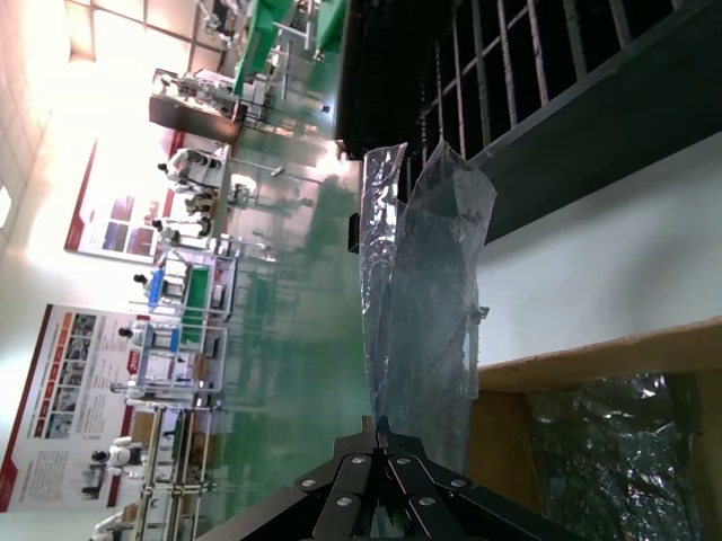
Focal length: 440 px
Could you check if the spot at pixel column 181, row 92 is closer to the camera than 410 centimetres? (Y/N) N
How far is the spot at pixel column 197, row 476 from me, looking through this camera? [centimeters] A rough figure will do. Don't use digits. five hundred sixty-one centimetres
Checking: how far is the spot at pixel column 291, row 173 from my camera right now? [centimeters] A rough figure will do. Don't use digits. four hundred eighty-seven centimetres
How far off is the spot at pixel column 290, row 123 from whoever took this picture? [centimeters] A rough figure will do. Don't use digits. five hundred twenty-three centimetres
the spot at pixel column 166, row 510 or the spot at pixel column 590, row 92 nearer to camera the spot at pixel column 590, row 92
